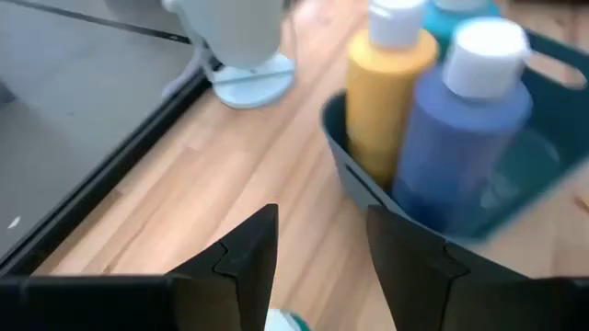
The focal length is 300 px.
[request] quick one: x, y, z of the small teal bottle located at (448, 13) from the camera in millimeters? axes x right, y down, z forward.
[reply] (85, -87, 165)
